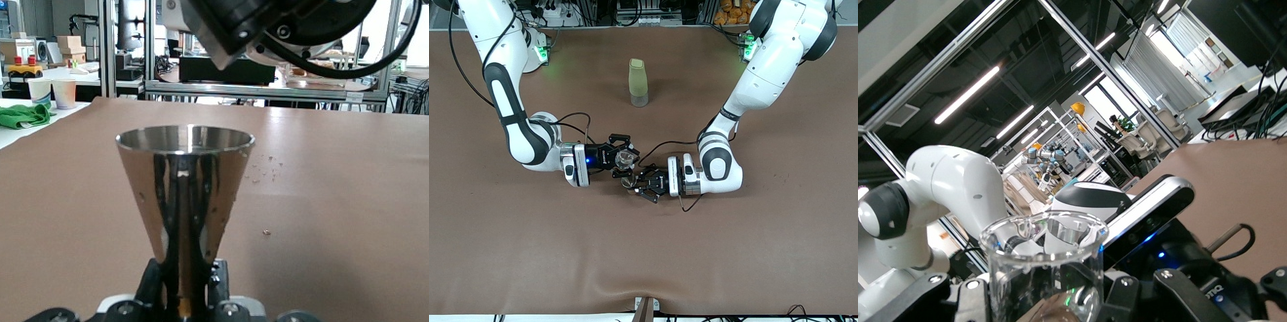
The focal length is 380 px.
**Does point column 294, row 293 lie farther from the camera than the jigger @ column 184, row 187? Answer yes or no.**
yes

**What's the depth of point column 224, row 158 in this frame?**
12.0 cm

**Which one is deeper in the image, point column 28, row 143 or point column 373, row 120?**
point column 373, row 120

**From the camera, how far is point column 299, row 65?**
27.2 cm

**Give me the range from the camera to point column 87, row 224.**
44.3 cm

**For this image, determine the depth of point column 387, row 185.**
61.0 cm

